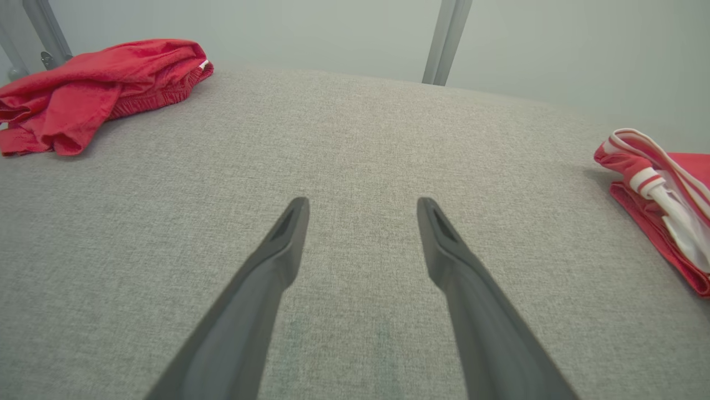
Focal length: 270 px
From where this photo was taken, how far away is the surface at 574,359? Answer: 14.8 cm
In three-dimensional space, how far apart are the surface at 141,230 and the surface at 293,20? Answer: 64.4 cm
How much more depth does the surface at 375,96 have than the surface at 182,61? Answer: 7.1 cm
What's the straight distance from the surface at 182,61 over to the surface at 547,296? Answer: 38.4 cm
Would you say the surface at 293,20 sits under 100 cm away from the camera? Write 1 for yes and 0 for no. Answer: 1
Identify whichever of the surface at 119,79 and the surface at 141,230 lies farther from the camera. Answer: the surface at 119,79
